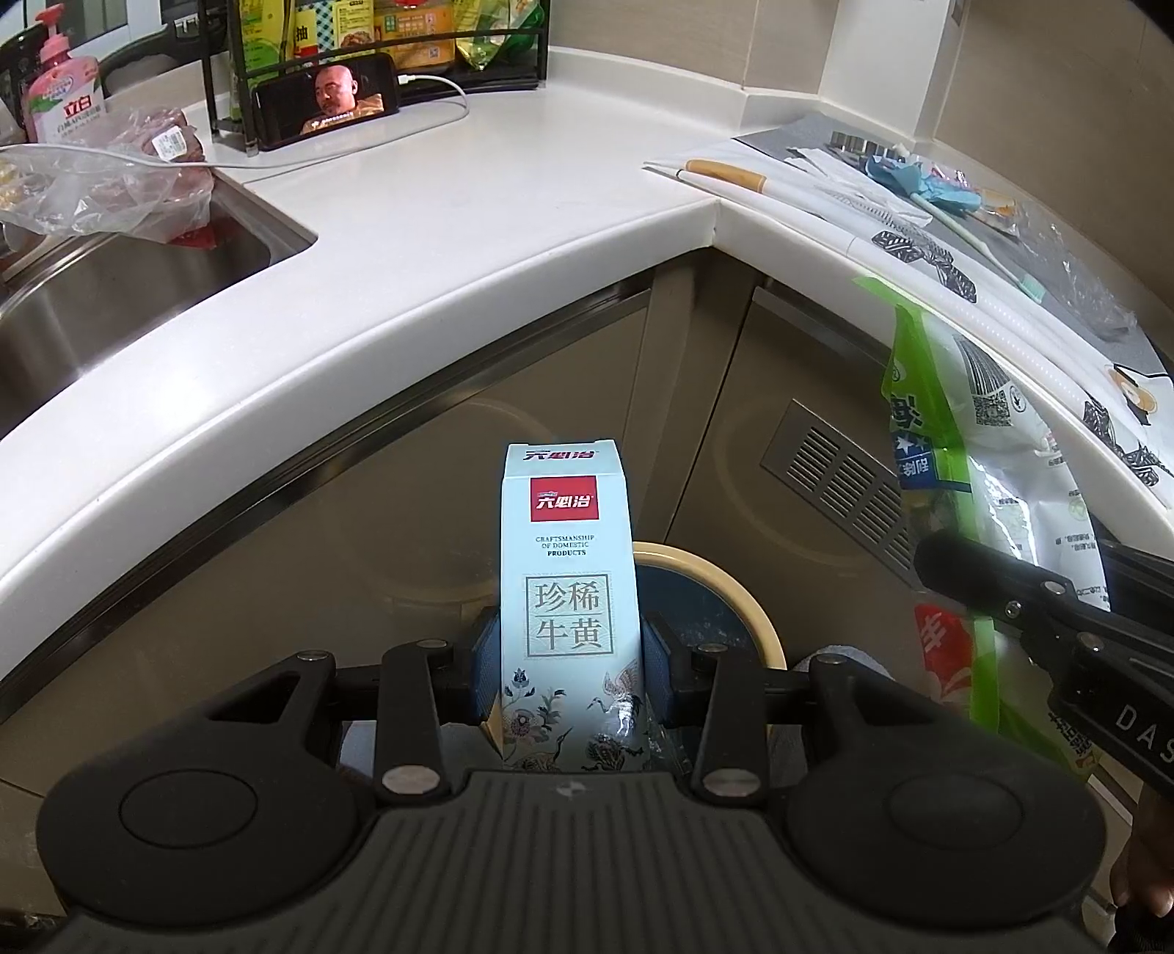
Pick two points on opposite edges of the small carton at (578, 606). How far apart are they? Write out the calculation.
Physical span ≈ 3.8 cm
Opposite edges: (501, 609), (636, 604)
Span in the image = √((636 − 501)² + (609 − 604)²) = 135 px
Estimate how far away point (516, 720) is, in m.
0.137
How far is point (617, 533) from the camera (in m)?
0.163
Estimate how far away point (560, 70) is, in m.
0.579
